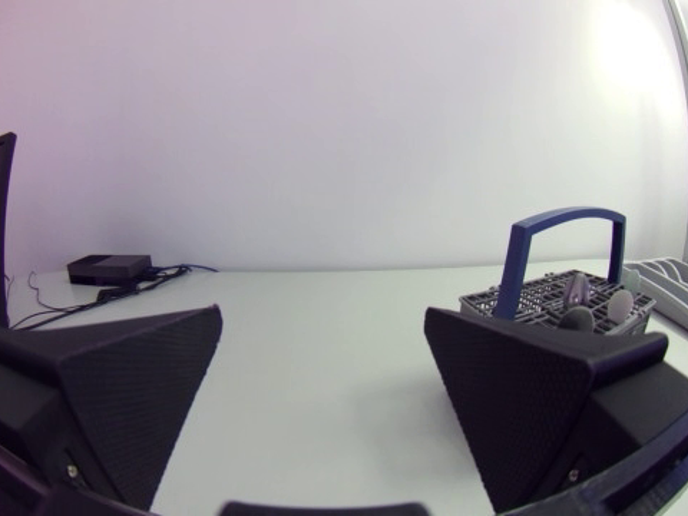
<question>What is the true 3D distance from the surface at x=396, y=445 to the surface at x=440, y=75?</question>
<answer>About 766 millimeters</answer>
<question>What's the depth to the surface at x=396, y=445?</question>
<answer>About 275 millimeters</answer>
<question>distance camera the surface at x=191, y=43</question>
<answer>About 638 millimeters</answer>
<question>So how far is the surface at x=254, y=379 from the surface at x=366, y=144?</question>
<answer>About 574 millimeters</answer>
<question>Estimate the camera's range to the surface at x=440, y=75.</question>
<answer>About 679 millimeters</answer>
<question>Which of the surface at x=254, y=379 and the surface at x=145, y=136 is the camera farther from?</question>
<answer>The surface at x=145, y=136</answer>
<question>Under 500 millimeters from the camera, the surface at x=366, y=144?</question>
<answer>No</answer>
